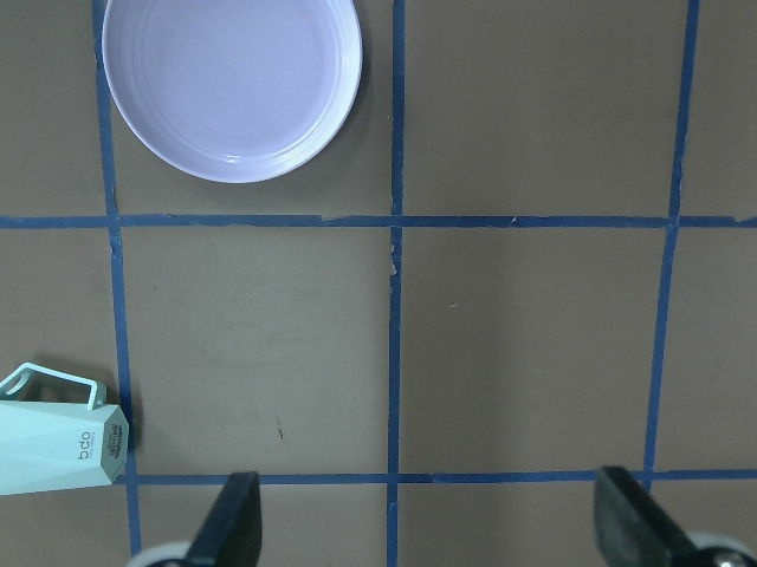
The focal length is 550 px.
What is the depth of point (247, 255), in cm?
47.7
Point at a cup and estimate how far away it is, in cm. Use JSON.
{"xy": [59, 447], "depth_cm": 43.4}
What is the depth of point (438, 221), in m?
0.48
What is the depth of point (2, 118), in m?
0.45
